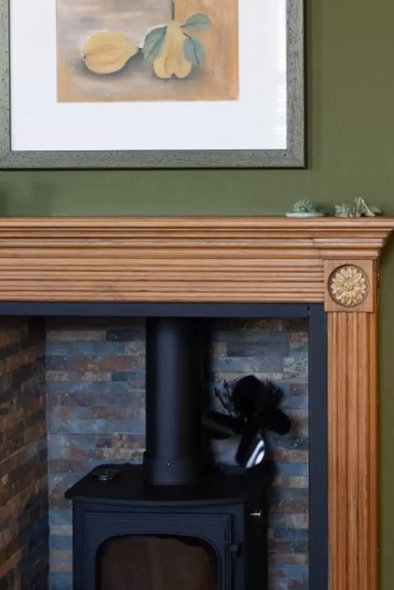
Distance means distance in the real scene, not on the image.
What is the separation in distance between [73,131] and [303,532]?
1217mm

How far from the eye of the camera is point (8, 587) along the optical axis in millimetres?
3431

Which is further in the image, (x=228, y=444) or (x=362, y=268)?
(x=228, y=444)

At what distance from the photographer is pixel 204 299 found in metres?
3.12

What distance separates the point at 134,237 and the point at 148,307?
0.57ft

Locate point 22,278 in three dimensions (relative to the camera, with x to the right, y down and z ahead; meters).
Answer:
(-0.39, -0.04, 3.16)

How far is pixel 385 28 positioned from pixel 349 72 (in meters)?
0.12

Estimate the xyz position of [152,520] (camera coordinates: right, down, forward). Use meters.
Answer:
(-0.10, 0.52, 3.29)

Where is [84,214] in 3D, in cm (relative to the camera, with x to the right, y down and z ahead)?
(-26, -18, 319)

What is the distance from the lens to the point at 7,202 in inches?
126

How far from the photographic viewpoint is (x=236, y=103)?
3133 mm

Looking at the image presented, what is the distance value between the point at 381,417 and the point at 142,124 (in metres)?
0.84

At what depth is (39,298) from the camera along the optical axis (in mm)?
3162

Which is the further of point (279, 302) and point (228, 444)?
point (228, 444)

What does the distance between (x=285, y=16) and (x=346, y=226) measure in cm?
50

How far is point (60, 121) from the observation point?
3172 millimetres

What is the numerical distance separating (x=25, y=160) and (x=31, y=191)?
73mm

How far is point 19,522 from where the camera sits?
3.52 meters

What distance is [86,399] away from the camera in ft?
12.2

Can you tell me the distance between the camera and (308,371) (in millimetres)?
3204
